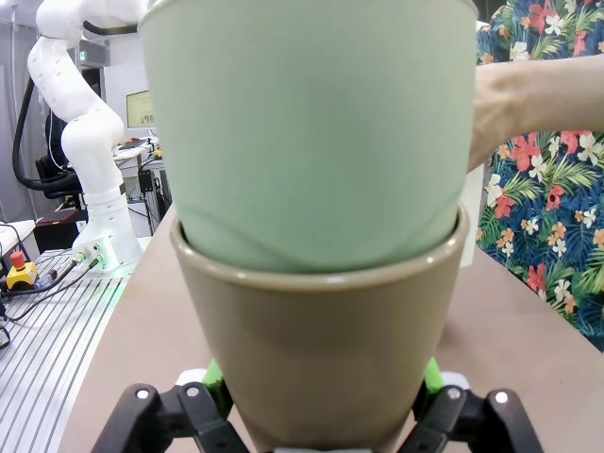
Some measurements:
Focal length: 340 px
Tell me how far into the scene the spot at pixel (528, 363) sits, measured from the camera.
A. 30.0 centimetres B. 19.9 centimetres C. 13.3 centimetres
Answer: A. 30.0 centimetres
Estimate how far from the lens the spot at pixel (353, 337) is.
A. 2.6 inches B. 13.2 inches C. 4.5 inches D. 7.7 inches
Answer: A. 2.6 inches
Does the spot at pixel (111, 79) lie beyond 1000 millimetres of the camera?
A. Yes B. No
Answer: A. Yes
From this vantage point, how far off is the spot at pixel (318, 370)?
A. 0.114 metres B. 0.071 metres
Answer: B. 0.071 metres
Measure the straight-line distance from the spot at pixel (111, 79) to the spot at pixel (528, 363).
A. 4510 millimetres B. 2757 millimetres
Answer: A. 4510 millimetres
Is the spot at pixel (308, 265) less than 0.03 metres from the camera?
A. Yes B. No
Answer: B. No
